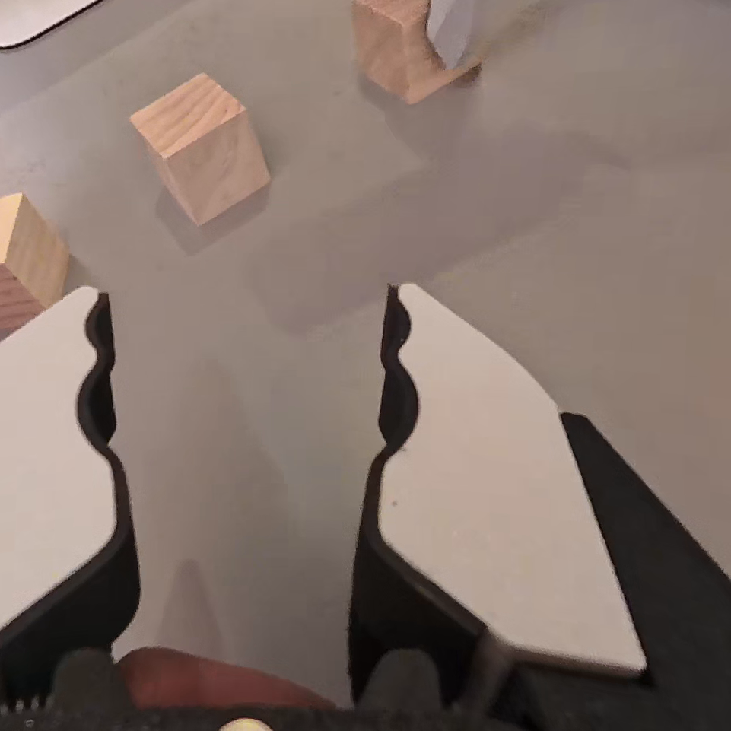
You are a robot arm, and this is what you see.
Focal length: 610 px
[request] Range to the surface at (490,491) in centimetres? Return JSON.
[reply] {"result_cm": 8.3}
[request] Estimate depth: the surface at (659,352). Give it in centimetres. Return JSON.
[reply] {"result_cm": 20.1}
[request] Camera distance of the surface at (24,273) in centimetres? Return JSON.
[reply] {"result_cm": 21.9}
